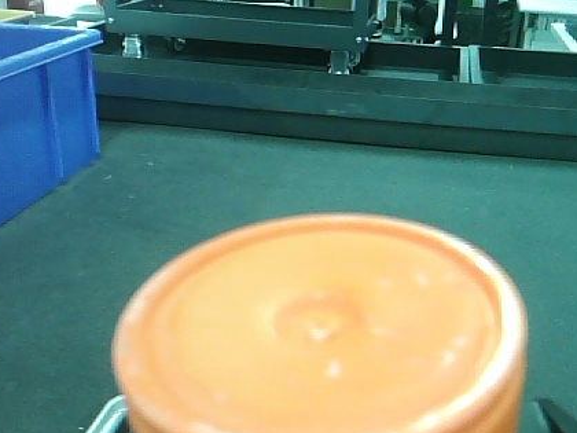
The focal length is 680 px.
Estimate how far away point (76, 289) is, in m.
0.663
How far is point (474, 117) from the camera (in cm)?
103.8
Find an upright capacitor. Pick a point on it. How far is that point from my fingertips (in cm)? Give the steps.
Where the fingertips would meet: at (331, 431), depth: about 12.0 cm
Upright capacitor: at (319, 353), depth: about 7.5 cm
Ahead = object depth - fingertip depth = 7.5 - 12.0 = -4.5 cm
Right of the fingertips: about -0.1 cm
Down from the fingertips: about -2.0 cm
Total distance = sqrt(ahead^2 + right^2 + down^2) = sqrt((-4.5)^2 + (-0.1)^2 + (-2.0)^2) = 4.9 cm
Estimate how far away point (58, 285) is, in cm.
66.6
